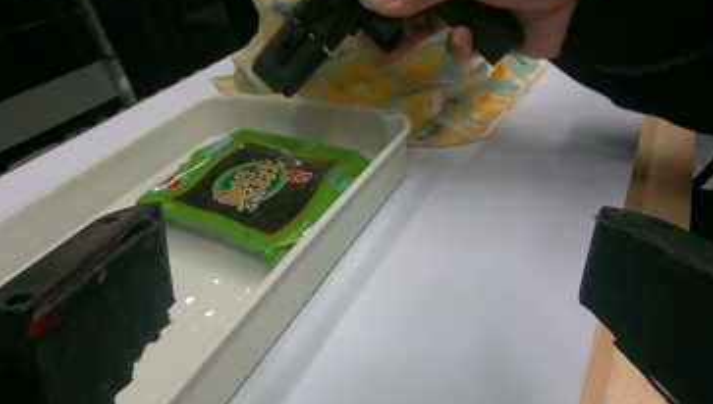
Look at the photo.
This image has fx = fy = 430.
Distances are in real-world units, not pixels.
The segment joining pixel 419,208 and pixel 350,140 has a length of 9 centimeters.
The real-world distance between pixel 486,10 and pixel 513,171 is approximately 11 centimeters.
The estimated depth of pixel 486,10 from the camera is 24 centimeters.
Between pixel 230,165 and pixel 582,326, the one closer to the camera is pixel 582,326.
The distance of pixel 230,165 from pixel 101,67 is about 158 centimeters.
Depth comparison of pixel 513,171 and pixel 101,67: the farther is pixel 101,67.
